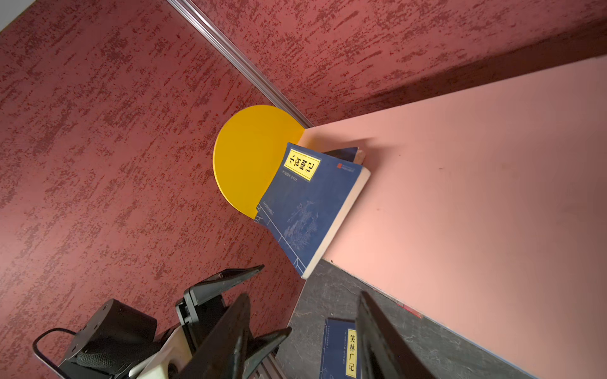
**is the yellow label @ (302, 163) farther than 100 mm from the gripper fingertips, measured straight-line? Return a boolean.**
True

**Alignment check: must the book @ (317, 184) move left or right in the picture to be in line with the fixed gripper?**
Left.

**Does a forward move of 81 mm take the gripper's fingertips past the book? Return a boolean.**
False

